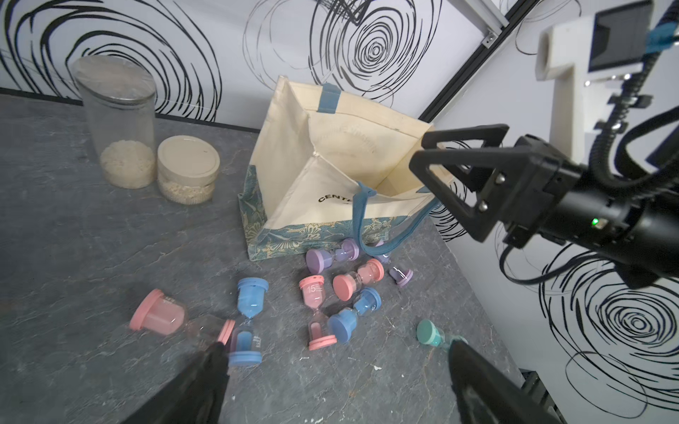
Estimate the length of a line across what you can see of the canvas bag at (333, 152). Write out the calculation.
True size ~ 25.2 cm
Endpoints: (328, 84), (340, 241)
Apparent size = sqrt((340 - 328)**2 + (241 - 84)**2) = 157 px
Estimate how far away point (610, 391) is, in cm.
51.0
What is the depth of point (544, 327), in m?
0.593
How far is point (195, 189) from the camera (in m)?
0.357
